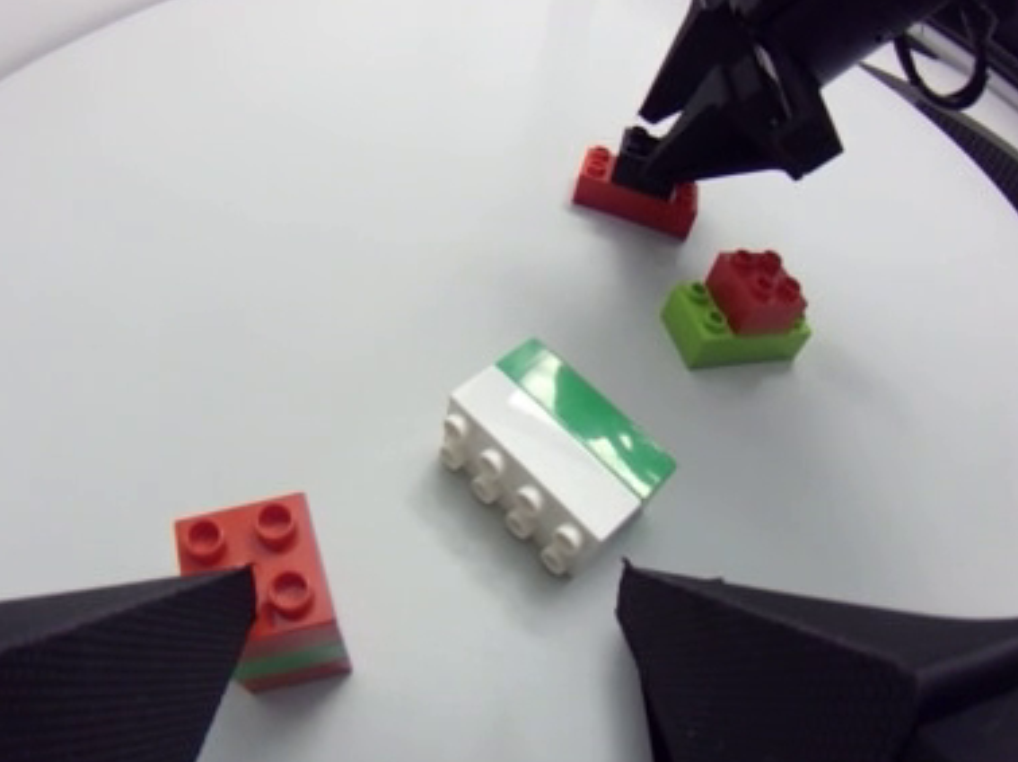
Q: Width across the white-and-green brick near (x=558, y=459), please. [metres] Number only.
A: 0.063
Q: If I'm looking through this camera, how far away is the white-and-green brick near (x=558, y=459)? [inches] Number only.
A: 6.8
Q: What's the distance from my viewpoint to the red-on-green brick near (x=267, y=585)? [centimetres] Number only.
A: 11.9
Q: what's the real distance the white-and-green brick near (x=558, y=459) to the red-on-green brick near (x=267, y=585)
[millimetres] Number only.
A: 92
